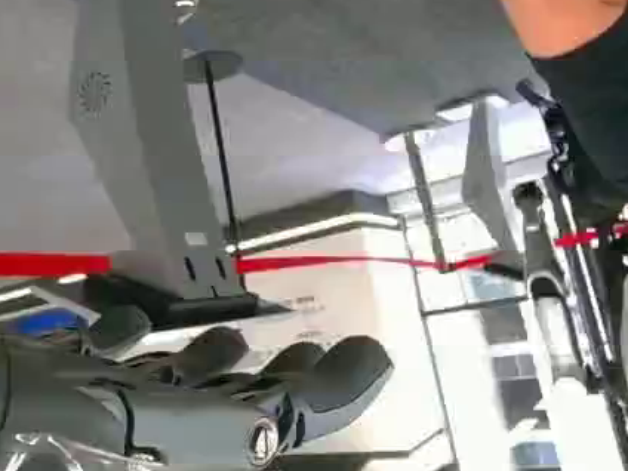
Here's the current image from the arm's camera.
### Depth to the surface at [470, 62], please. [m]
3.12

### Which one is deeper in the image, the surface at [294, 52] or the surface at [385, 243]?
surface at [385, 243]

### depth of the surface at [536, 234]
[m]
1.96

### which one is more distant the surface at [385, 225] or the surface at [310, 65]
surface at [385, 225]

